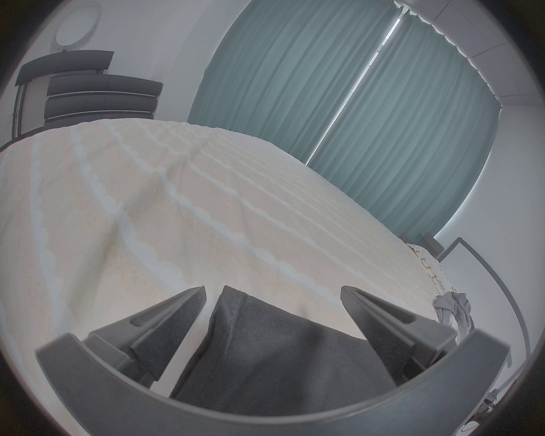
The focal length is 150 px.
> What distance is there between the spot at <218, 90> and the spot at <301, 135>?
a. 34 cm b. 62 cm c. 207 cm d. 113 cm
d.
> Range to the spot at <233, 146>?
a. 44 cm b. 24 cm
a.
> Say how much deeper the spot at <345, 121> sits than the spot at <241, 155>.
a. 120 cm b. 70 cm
b.
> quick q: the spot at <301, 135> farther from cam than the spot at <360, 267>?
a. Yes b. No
a.
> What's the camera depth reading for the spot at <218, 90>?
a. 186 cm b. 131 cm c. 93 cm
b.
